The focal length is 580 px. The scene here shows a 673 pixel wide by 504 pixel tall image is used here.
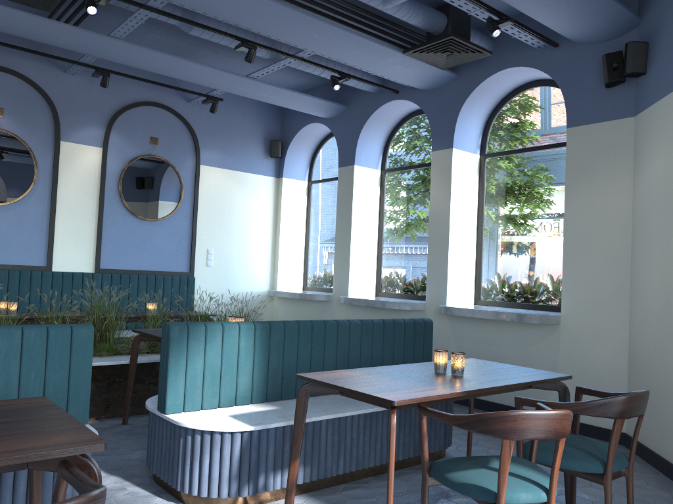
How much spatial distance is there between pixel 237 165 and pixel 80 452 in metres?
7.00

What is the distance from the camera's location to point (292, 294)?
25.7 ft

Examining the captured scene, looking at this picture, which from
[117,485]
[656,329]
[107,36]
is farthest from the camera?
[107,36]

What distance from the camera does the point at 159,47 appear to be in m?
7.02

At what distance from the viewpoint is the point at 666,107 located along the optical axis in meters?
4.24

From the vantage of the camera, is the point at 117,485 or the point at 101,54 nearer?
the point at 117,485

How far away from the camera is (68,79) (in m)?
6.89

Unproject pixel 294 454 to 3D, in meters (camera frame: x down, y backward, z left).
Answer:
(1.01, -2.90, 0.21)

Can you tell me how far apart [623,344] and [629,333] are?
0.11m

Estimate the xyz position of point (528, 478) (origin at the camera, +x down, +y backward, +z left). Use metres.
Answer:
(0.92, -2.36, -0.78)

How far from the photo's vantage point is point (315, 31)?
5.16m

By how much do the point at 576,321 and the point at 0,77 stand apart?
6.47 metres

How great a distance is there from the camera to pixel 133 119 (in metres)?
7.38

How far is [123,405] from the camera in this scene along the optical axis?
4822 mm

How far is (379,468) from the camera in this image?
3.72 m

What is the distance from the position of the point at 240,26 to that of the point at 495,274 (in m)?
3.61

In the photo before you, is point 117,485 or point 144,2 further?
point 144,2

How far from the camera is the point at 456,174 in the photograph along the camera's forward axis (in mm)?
6284

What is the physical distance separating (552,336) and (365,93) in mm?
3840

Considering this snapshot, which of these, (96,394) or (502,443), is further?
(96,394)

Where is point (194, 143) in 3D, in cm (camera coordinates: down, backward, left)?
(-148, -791, 193)

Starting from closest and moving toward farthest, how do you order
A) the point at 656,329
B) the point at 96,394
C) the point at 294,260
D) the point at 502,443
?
the point at 502,443 < the point at 656,329 < the point at 96,394 < the point at 294,260

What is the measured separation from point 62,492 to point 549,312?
4952mm
